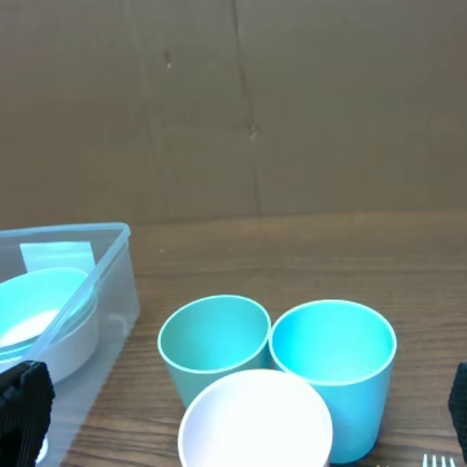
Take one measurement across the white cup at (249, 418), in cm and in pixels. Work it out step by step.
Physical size ≈ 7.3 cm
Edges: (183, 418), (330, 418)
Size in the image = 330 − 183 = 147 px
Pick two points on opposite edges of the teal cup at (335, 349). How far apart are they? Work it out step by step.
Physical size ≈ 8.6 cm
Edges: (308, 302), (379, 424)
Size in the image = √((379 − 308)² + (424 − 302)²) = 141 px
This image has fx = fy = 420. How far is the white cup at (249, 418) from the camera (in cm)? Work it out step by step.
Depth = focal length × physical size / size in the image = 420 × 7.3 / 147 = 20.9 cm
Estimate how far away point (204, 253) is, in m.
0.56
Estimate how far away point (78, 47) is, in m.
0.57
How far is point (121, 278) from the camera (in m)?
0.39
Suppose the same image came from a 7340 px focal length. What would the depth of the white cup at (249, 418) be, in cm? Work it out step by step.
Depth = focal length × physical size / size in the image = 7340 × 7.3 / 147 = 364.5 cm
